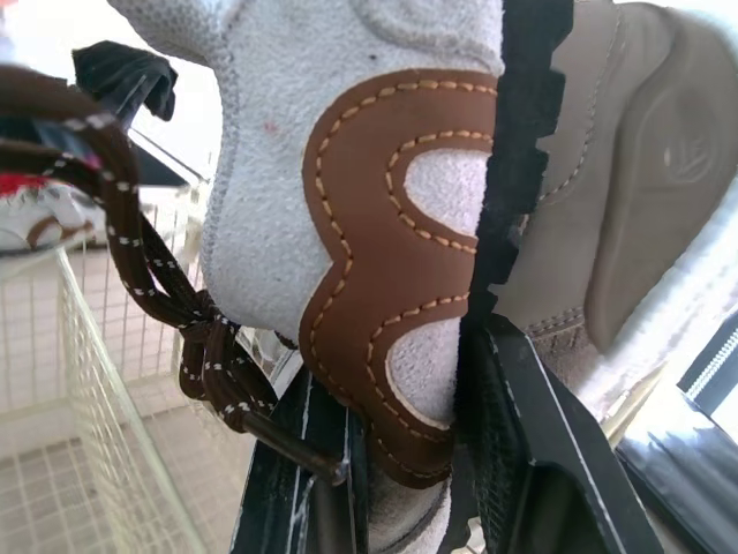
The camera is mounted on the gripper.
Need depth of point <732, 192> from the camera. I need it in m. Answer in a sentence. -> In this image, the depth of point <732, 192> is roughly 0.085 m.
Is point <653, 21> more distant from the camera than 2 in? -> yes
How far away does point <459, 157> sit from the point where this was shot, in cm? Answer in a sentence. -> Measured from the camera, point <459, 157> is 6.2 cm away.
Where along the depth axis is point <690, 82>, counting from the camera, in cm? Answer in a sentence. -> The estimated depth of point <690, 82> from the camera is 8.8 cm.
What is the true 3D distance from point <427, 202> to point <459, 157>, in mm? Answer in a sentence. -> The distance from point <427, 202> to point <459, 157> is 8 mm.
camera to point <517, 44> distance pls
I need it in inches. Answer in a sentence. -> From the lens, point <517, 44> is about 2.5 in away.
